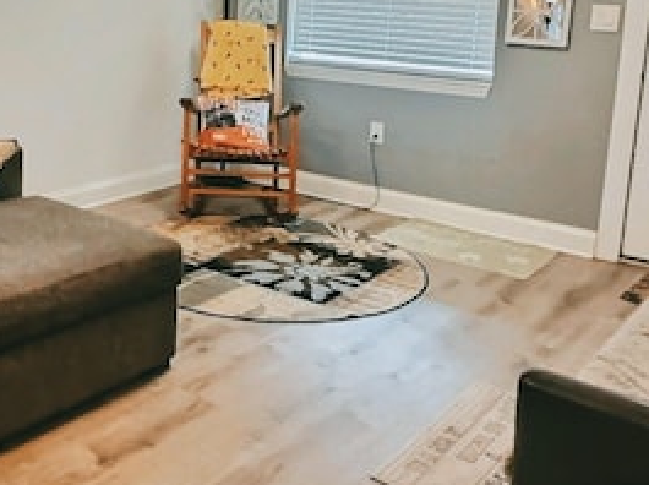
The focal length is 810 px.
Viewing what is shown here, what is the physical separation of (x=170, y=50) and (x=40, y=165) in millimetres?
1166

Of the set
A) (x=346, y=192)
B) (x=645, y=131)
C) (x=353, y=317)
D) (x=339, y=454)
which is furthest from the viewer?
(x=346, y=192)

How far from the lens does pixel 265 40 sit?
4.59 meters

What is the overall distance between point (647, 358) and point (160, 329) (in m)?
1.40

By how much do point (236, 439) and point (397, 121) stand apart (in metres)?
2.66

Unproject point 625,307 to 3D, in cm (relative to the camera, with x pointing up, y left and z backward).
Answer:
(-24, -122, -375)

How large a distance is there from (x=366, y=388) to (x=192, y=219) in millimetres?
1860

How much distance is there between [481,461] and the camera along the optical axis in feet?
8.31

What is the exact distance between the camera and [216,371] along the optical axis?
2853mm

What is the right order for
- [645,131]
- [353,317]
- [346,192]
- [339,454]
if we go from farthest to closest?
1. [346,192]
2. [645,131]
3. [353,317]
4. [339,454]

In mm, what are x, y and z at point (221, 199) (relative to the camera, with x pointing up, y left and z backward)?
(257, 614, -4754)

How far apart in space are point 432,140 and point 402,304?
1.40m

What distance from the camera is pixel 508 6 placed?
14.0 feet

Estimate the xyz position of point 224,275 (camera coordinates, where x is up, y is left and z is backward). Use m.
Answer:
(-0.14, 0.46, -3.67)

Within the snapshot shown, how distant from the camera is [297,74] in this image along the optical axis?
4.98 meters

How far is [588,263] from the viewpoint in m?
4.26

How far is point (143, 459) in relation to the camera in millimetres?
2325

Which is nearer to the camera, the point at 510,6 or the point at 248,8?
the point at 510,6

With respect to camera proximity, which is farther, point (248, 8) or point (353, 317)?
point (248, 8)

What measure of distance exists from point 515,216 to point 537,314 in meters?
1.02

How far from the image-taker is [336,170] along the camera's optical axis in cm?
500

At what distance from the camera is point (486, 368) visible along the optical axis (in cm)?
308
